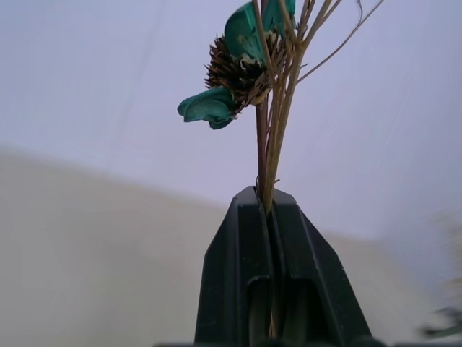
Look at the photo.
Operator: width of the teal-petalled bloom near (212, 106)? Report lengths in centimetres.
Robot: approximately 1.9 cm
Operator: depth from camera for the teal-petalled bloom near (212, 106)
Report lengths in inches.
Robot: approximately 3.9 in
